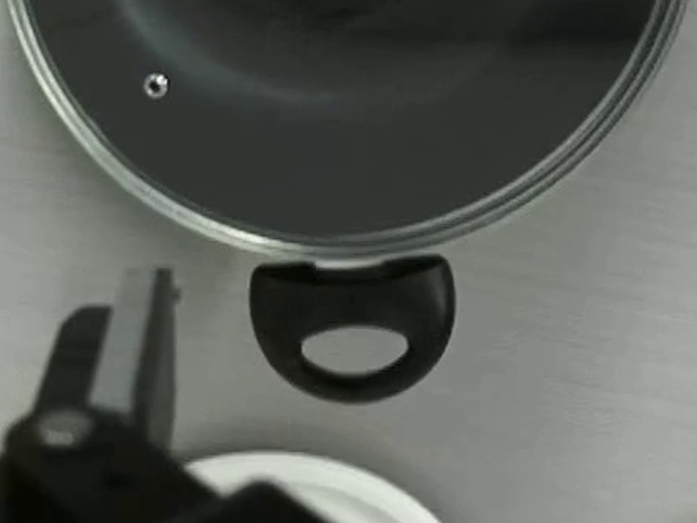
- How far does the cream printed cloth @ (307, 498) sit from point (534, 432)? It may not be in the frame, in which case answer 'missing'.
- missing
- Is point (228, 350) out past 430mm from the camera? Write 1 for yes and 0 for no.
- 1
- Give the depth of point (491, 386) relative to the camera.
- Estimated at 614mm.
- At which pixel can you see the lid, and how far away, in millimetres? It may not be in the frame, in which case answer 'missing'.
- (346, 85), 468mm
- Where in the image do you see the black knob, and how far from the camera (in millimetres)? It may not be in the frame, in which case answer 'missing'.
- missing
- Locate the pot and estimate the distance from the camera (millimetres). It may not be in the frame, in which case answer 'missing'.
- (287, 314), 474mm
